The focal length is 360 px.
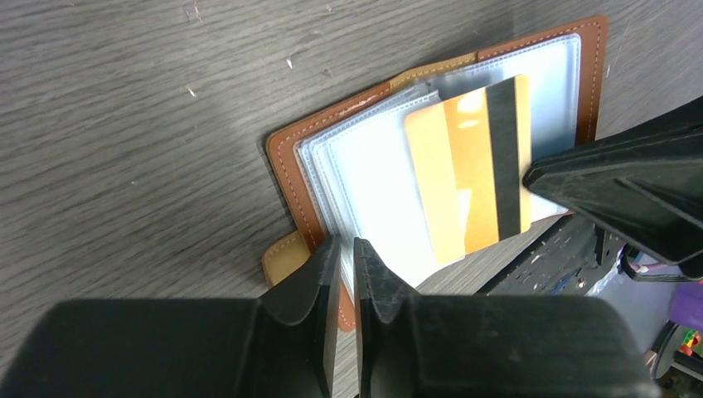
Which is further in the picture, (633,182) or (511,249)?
(511,249)

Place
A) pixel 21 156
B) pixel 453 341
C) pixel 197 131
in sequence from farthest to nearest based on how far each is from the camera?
pixel 197 131
pixel 21 156
pixel 453 341

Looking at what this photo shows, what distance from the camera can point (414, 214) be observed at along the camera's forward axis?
16.3 centimetres

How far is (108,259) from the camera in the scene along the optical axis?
0.11 metres

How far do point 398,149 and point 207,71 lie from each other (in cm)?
7.6

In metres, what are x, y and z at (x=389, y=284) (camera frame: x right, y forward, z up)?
(0.010, 0.091, -0.022)

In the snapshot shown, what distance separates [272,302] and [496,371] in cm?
5.8

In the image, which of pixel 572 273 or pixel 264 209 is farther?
pixel 572 273

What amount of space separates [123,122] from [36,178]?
0.086ft

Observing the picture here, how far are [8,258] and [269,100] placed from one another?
8.6cm

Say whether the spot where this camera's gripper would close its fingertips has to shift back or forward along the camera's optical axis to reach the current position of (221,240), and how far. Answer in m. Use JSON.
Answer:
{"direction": "back", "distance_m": 0.021}

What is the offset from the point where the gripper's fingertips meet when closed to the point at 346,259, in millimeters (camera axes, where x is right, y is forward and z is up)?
(1, 7, -8)

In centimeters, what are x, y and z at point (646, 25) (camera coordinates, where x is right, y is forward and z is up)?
(22.7, 27.3, 13.4)

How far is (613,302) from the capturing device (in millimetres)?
409

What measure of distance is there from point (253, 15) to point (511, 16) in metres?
0.14

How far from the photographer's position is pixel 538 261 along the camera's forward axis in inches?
10.94

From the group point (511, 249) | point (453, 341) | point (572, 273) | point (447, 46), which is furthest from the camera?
point (572, 273)

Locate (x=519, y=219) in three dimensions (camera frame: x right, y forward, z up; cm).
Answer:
(8.6, 18.3, -1.0)

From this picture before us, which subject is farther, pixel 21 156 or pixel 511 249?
pixel 511 249

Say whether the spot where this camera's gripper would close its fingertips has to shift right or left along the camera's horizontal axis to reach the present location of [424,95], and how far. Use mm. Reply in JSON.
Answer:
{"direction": "right", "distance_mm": 33}

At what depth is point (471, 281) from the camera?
23.1 cm

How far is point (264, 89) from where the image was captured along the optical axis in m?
0.12

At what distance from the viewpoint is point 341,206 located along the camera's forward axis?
0.14m

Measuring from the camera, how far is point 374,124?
13.9 cm

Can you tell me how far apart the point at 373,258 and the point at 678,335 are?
794 millimetres

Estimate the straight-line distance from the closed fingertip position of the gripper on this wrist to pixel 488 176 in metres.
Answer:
0.07

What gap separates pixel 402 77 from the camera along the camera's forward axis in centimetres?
14.8
